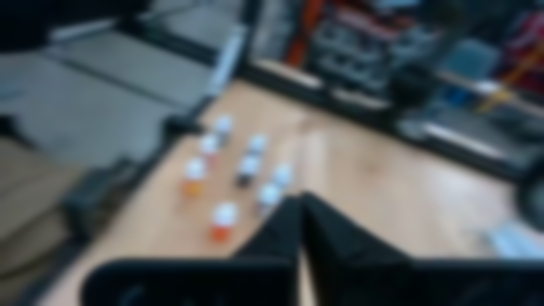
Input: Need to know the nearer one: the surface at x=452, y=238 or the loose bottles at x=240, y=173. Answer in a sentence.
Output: The loose bottles at x=240, y=173 are the nearer one.
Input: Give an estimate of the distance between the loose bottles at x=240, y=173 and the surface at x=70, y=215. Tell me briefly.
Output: Close to 18.0 cm.
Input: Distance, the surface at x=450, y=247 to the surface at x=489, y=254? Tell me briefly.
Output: Around 7.3 cm.
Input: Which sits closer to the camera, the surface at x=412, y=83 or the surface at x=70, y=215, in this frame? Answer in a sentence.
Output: The surface at x=70, y=215 is closer to the camera.
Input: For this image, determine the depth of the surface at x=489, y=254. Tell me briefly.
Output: Estimated at 40.9 cm.
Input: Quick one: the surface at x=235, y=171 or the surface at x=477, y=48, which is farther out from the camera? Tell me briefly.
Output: The surface at x=477, y=48, I'd say.
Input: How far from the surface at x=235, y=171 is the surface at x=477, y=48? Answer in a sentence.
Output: The distance is about 221.3 cm.
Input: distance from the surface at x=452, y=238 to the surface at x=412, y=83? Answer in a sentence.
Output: That's roughly 29.5 cm.
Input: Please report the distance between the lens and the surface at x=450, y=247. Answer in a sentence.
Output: Its depth is about 39.3 cm.
